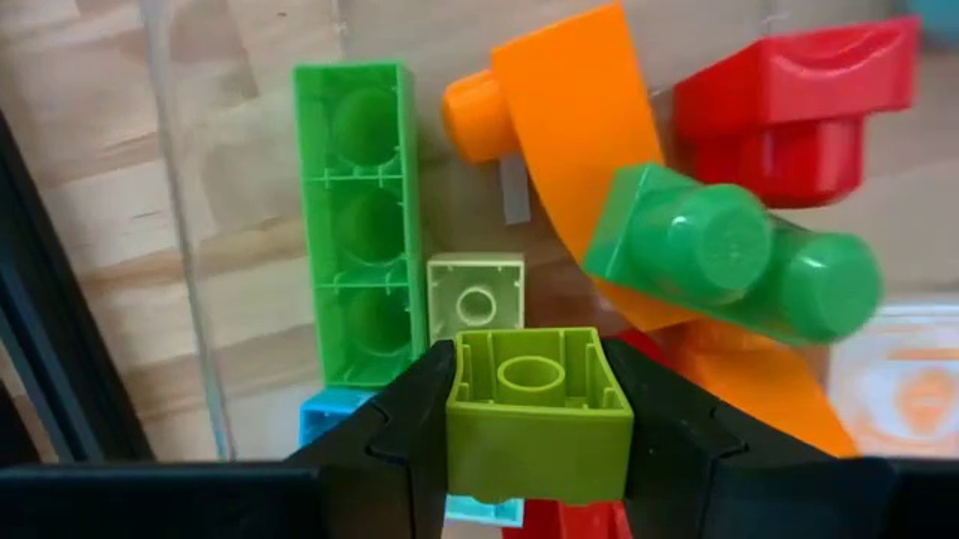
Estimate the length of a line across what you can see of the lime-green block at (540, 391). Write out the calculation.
Real size ≈ 3.3 cm
Endpoints: (540, 330), (540, 497)
Apparent size = 497 - 330 = 167 px
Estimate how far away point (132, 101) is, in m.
0.18
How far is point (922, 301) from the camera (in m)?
0.16
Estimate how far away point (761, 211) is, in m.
0.10
